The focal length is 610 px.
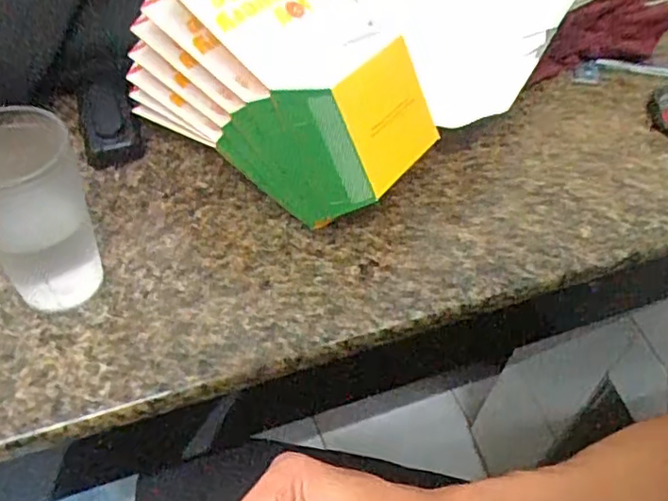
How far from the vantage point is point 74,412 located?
38.6 centimetres

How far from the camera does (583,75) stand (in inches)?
25.71

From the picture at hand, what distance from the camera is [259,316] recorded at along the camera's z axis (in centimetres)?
44.2

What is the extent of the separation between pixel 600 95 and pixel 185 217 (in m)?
0.438

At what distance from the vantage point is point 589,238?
507 millimetres

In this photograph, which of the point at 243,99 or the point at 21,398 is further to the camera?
the point at 243,99

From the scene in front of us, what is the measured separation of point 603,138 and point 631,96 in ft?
0.265

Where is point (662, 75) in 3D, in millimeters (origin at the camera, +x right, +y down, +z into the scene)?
(353, -188, 669)

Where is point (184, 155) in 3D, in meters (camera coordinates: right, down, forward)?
(-0.136, -0.086, 0.548)

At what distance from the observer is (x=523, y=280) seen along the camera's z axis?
47.3cm

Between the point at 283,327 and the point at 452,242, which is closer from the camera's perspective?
the point at 283,327

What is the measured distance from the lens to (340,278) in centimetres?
46.7

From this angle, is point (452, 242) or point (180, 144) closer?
point (452, 242)

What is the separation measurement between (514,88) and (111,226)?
1.047 m

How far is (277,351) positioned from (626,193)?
1.113 feet

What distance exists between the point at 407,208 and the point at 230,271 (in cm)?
15.9

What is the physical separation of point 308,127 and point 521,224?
206 mm

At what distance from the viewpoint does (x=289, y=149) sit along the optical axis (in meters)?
0.453

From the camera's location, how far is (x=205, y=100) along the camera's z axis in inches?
19.02

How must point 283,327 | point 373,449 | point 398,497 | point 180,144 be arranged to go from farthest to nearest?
point 373,449 > point 180,144 > point 283,327 > point 398,497

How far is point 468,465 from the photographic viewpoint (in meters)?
1.236

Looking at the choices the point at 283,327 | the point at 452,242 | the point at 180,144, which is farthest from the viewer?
the point at 180,144

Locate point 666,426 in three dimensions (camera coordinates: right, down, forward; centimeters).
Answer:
(21.6, 11.5, 40.5)
